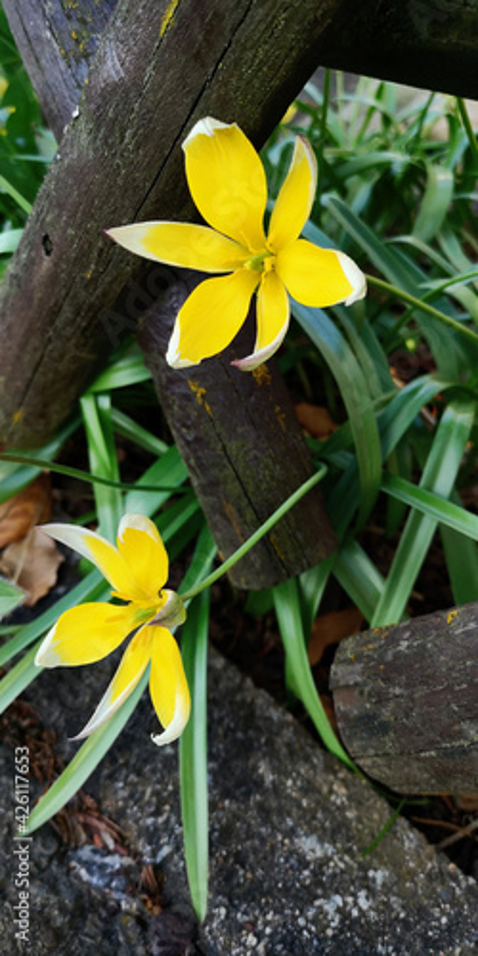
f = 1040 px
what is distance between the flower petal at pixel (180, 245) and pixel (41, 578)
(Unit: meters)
0.180
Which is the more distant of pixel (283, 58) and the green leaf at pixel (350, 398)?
green leaf at pixel (350, 398)
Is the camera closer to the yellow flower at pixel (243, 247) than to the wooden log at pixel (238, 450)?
yes
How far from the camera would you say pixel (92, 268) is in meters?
0.323
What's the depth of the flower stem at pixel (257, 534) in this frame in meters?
0.293
